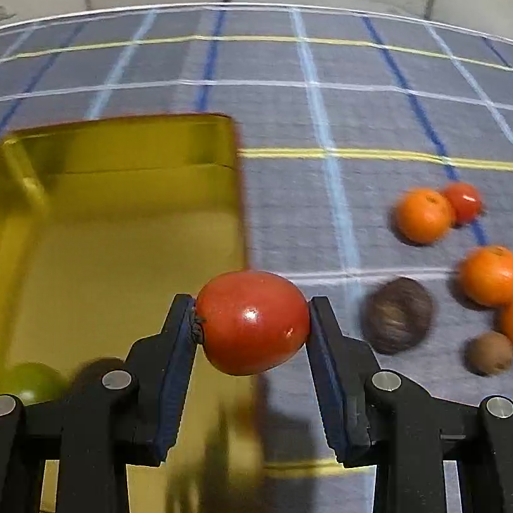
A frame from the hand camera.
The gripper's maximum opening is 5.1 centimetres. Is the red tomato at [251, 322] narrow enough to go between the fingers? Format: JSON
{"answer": true}
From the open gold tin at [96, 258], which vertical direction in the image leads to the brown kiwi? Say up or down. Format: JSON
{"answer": "down"}
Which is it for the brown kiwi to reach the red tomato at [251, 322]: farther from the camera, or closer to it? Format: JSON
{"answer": "closer"}
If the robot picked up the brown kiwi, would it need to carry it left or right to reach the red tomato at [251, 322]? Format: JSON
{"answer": "left"}
